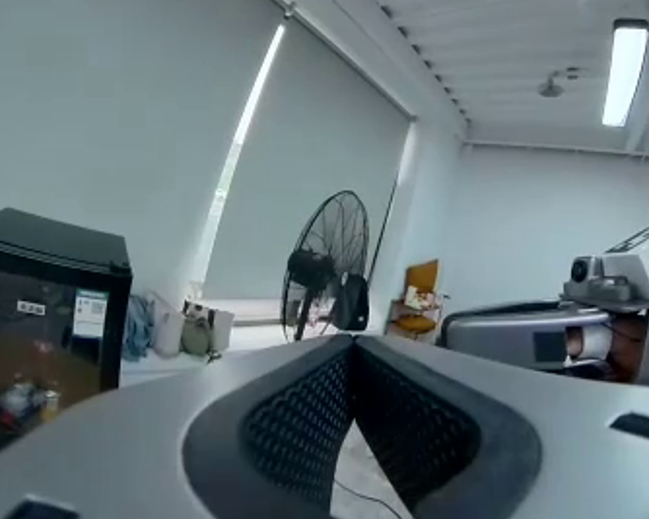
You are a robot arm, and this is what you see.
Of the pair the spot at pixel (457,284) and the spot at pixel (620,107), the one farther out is the spot at pixel (457,284).
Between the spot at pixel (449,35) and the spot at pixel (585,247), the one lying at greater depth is the spot at pixel (585,247).
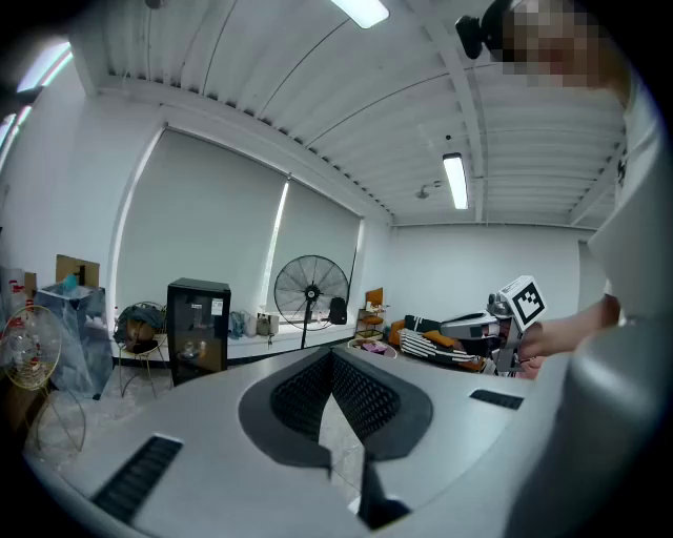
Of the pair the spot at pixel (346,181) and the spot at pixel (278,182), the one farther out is the spot at pixel (346,181).
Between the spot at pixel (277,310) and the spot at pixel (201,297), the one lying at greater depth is the spot at pixel (277,310).
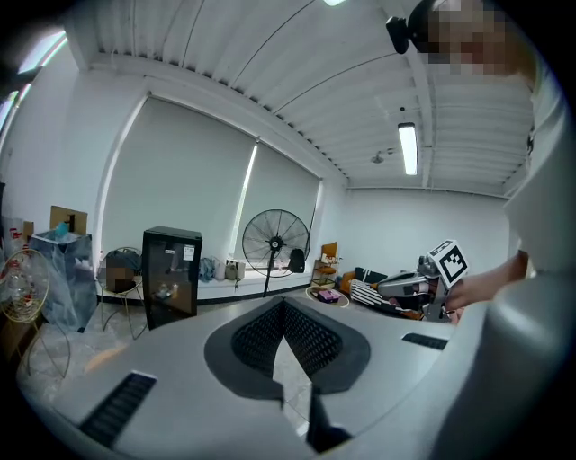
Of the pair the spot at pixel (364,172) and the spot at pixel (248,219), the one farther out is the spot at pixel (364,172).
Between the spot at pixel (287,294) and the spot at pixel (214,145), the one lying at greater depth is the spot at pixel (287,294).
